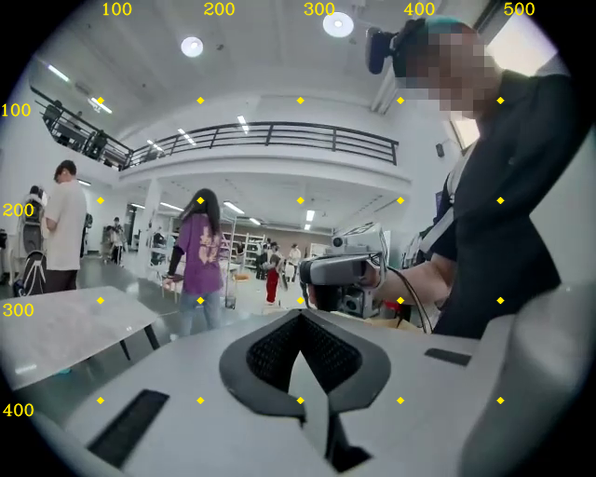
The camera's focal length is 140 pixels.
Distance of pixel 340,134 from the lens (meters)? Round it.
2.4
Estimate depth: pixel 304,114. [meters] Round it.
2.5
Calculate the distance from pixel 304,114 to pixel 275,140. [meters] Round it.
1.0
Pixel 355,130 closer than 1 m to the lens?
no
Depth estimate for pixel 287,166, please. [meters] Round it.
2.1
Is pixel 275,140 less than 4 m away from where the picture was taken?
yes
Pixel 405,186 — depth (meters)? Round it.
2.1
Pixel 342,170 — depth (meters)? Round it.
2.1
